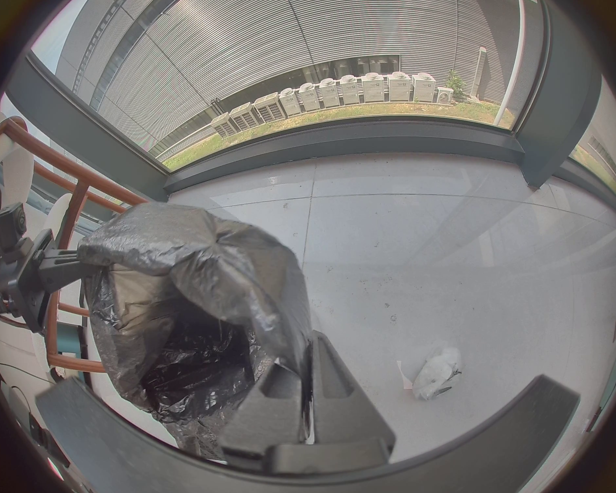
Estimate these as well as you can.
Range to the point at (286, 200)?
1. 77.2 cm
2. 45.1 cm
2. 45.1 cm
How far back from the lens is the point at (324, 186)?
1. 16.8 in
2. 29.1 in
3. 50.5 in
1. 16.8 in
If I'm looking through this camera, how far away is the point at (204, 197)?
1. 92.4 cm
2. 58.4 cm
2. 58.4 cm
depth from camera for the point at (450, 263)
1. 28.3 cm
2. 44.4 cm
1. 28.3 cm
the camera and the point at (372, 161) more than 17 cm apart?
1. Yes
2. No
1. Yes
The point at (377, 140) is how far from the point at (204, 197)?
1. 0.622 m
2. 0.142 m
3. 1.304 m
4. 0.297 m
1. 0.622 m
